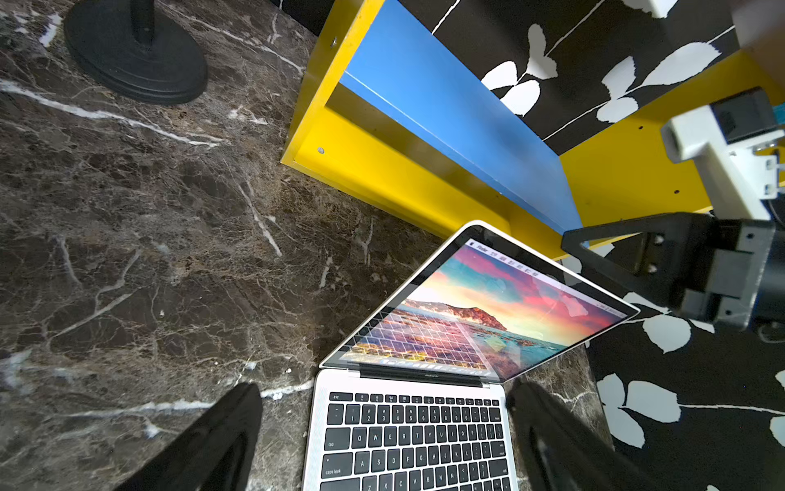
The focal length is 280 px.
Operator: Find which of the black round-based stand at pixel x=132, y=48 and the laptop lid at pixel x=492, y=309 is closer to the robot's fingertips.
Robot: closer: the laptop lid
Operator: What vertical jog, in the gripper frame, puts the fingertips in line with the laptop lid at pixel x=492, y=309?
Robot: down by 0.070 m
